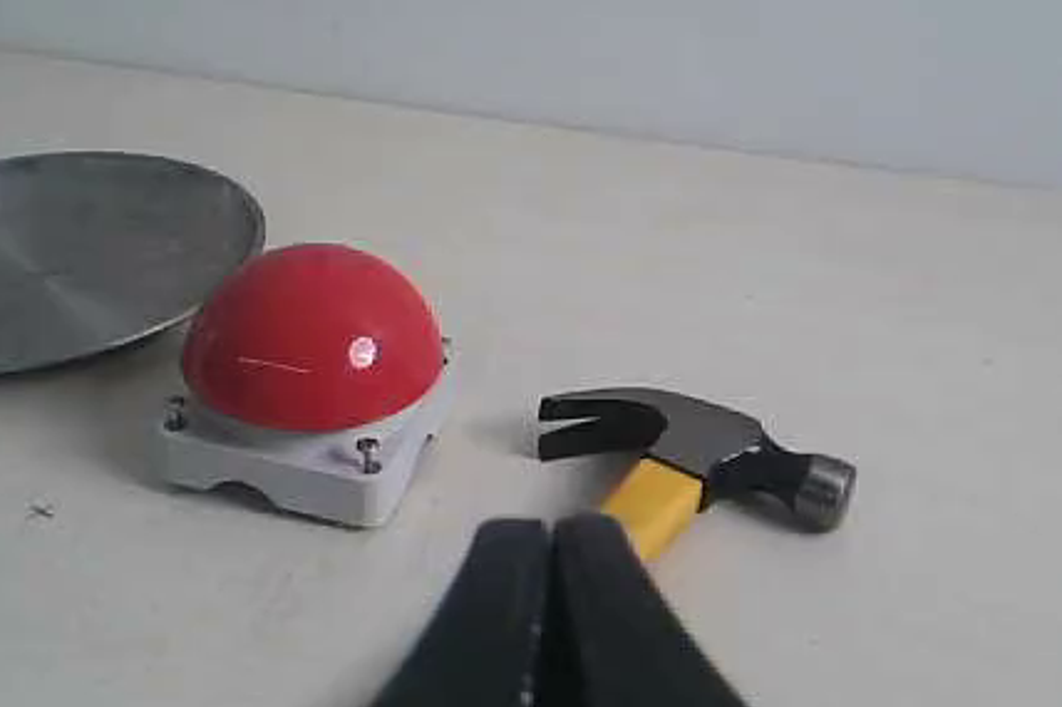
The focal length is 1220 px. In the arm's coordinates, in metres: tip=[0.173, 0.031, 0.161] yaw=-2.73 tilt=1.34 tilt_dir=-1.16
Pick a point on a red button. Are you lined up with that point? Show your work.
Red button: pixel (311, 341)
Where the gripper would land if it went straight down: below the image
Gap right in the image: about -0.073 m
Gap up in the image: about 0.248 m
Image right, in the arm's axes = (cos(yaw), sin(yaw)) = (cos(-2.73), sin(-2.73)) = (-0.916, -0.400)
Image up, in the arm's axes = (-sin(yaw), cos(yaw)) = (0.400, -0.916)
Move = gap right * image right + gap up * image up = -0.073 * (-0.916, -0.400) + 0.248 * (0.400, -0.916) = (0.166, -0.198) m
Goal = tip + move = (0.173, 0.031) + (0.166, -0.198) = (0.339, -0.167) m
Distance to move = sqrt(0.166^2 + (-0.198)^2) = 0.258 m
Lined up (within 0.02 m)? 0.258 >= 0.02, so no
